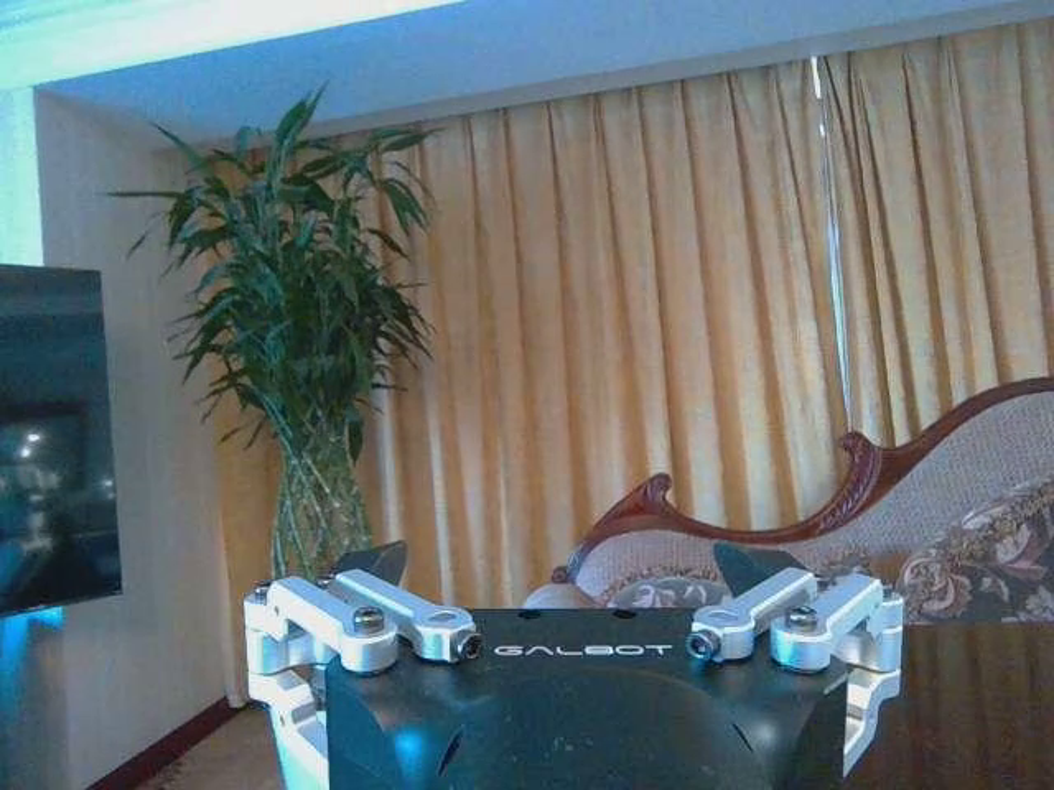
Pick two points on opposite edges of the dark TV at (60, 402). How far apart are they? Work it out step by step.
Physical size ≈ 93.4 cm
Opposite edges: (60, 269), (60, 603)
Apparent size = 603 - 269 = 334 px
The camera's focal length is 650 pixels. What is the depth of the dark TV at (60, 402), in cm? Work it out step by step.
Distance = focal length * physical size / apparent size = 650 * 93.4 / 334 = 181.8 cm
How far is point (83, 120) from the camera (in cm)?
217.4
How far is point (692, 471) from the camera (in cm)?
241.0
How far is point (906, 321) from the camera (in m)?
2.326
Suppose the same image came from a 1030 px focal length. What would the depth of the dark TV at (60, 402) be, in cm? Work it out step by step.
Distance = focal length * physical size / apparent size = 1030 * 93.4 / 334 = 288.0 cm
